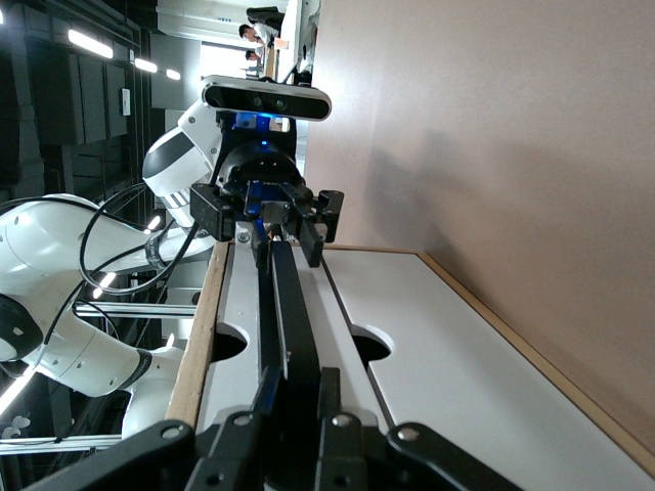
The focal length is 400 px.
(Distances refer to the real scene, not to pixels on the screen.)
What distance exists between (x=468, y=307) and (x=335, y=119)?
689 mm

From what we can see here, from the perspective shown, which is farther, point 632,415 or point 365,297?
point 365,297

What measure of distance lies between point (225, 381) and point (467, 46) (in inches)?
13.18

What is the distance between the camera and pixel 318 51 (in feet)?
3.855

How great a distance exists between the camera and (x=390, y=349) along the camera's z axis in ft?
0.716

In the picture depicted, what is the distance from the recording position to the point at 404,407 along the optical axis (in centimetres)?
17.0

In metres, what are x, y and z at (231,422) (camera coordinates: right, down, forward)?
(-0.029, 0.052, 0.117)

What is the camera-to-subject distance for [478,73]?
32.6 centimetres

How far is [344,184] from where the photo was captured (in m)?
0.757

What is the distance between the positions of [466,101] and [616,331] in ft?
0.740

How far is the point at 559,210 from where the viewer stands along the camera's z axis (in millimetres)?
234

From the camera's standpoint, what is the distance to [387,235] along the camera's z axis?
51.7 cm

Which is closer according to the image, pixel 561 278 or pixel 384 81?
pixel 561 278

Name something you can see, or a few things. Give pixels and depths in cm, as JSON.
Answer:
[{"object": "handle", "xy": [287, 306], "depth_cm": 19.0}]

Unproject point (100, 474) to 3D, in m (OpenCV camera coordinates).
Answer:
(-0.055, 0.055, 0.094)

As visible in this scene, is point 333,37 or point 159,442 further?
point 333,37

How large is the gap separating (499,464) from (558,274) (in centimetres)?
12.9

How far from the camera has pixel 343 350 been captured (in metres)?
0.207
